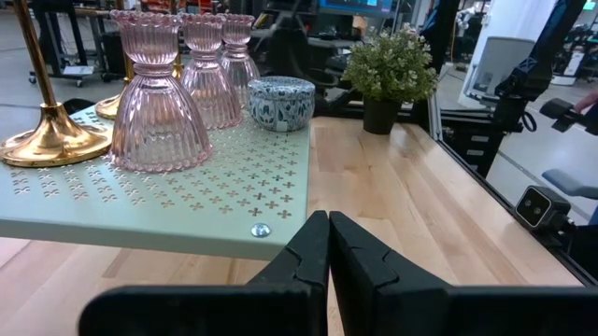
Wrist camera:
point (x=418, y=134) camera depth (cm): 69.4
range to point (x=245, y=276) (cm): 29.7
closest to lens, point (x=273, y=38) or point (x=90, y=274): point (x=90, y=274)
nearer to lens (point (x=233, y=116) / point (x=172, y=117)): point (x=172, y=117)
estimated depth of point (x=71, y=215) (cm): 15.2
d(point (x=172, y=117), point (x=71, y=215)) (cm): 7.9
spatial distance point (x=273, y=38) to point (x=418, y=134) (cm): 42.5
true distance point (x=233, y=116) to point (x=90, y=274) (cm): 20.2
